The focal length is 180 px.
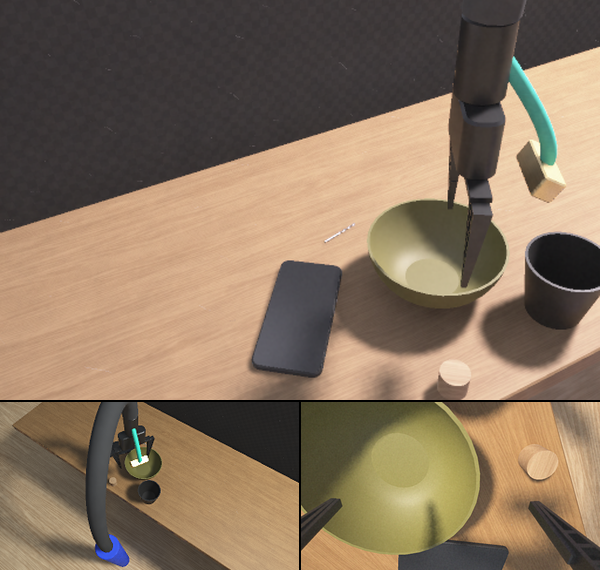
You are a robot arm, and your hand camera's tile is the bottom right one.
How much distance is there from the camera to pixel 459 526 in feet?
0.55

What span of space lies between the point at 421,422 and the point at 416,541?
4.83 inches

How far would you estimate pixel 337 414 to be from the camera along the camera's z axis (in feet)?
0.50

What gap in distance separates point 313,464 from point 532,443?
220 mm

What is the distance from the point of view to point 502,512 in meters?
0.24

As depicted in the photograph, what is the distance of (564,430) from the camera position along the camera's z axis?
2.759 feet

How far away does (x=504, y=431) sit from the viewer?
0.620 ft

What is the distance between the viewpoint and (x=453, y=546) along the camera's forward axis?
0.825ft

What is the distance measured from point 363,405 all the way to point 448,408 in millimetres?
84

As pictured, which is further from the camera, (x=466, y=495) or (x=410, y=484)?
(x=410, y=484)

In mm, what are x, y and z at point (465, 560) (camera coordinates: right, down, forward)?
(22, 111, 264)

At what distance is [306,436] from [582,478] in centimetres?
115.9

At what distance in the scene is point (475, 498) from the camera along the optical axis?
0.15 m

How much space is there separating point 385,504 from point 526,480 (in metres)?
0.17

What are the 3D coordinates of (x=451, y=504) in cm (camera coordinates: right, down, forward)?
(0.1, 2.0, 19.0)

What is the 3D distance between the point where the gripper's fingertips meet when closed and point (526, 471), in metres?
0.12

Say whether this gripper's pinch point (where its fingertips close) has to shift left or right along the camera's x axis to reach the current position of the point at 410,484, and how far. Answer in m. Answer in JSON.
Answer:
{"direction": "left", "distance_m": 0.040}

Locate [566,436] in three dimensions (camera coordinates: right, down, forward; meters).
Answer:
(0.559, -0.240, 0.854)

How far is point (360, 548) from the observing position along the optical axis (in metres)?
0.18

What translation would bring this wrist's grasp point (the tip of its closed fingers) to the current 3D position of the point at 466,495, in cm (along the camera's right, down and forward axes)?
(2.4, -0.2, 6.6)

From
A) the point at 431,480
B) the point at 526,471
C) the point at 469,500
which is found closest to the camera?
the point at 469,500

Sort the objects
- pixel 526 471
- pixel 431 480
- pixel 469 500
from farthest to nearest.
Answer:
pixel 431 480 > pixel 526 471 > pixel 469 500

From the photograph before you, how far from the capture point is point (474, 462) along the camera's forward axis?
0.14 m

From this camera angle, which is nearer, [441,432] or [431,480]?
[441,432]

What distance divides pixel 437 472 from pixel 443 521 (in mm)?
56
